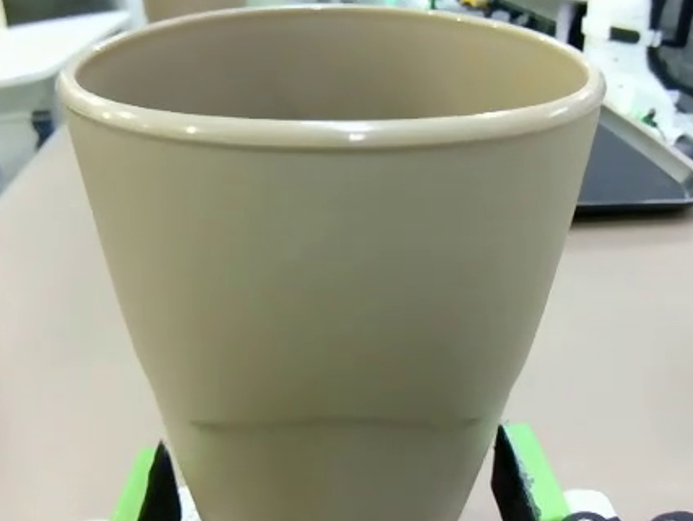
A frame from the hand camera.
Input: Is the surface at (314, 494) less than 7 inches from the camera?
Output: Yep.
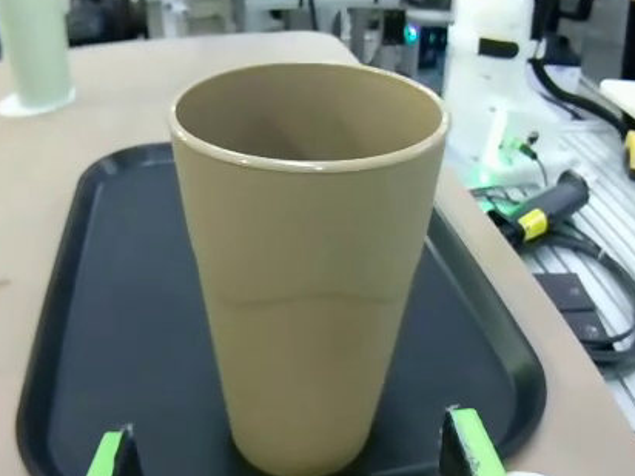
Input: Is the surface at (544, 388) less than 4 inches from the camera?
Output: Nope.
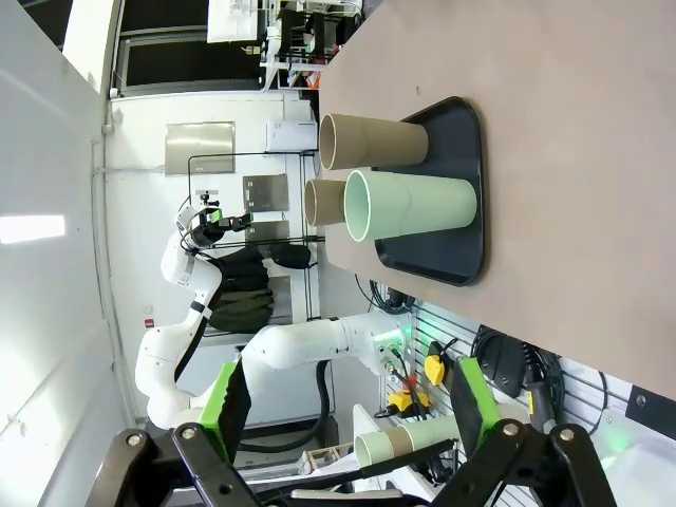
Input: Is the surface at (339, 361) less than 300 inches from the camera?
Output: Yep.
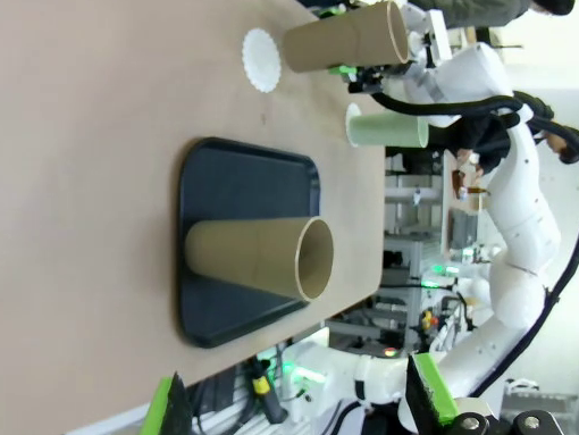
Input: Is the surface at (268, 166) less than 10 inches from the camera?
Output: Nope.
